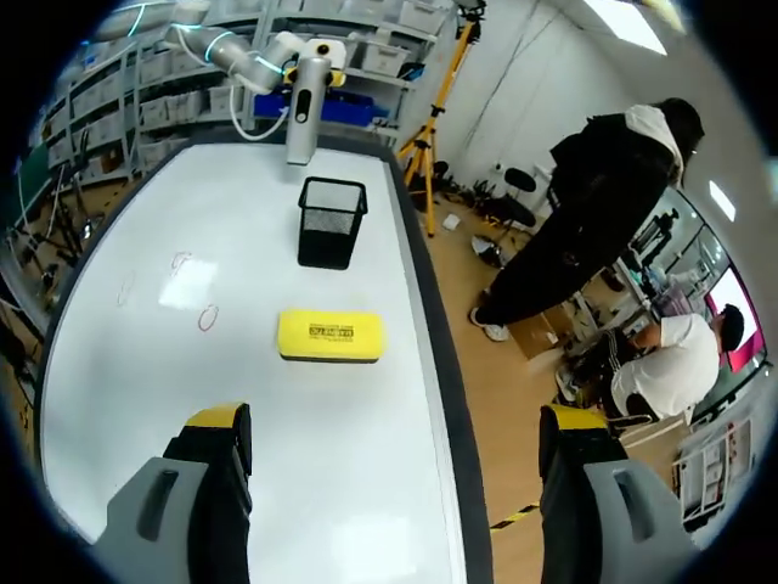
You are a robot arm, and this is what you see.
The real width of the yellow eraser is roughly 5.3 cm.
